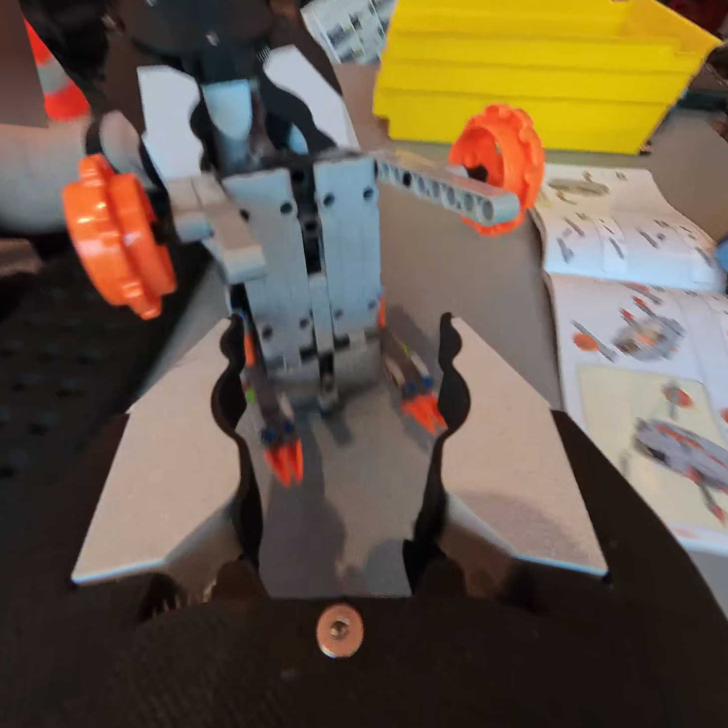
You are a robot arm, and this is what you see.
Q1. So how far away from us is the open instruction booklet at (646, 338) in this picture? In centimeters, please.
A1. Approx. 26 cm.

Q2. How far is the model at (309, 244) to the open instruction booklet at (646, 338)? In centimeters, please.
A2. Approx. 23 cm.

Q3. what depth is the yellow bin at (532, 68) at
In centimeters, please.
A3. Approx. 37 cm.

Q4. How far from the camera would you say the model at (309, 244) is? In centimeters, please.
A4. Approx. 15 cm.

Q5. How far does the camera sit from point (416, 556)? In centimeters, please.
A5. Approx. 18 cm.

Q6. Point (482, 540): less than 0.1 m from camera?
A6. Yep.

